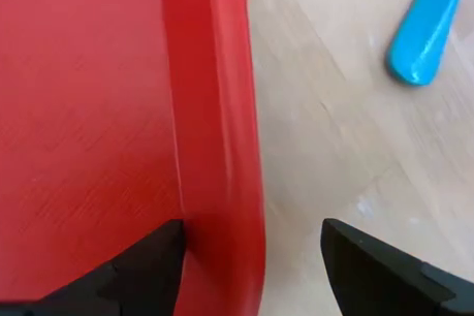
Measured from the fingertips, the red tray at (x=70, y=116) is 66 mm away.
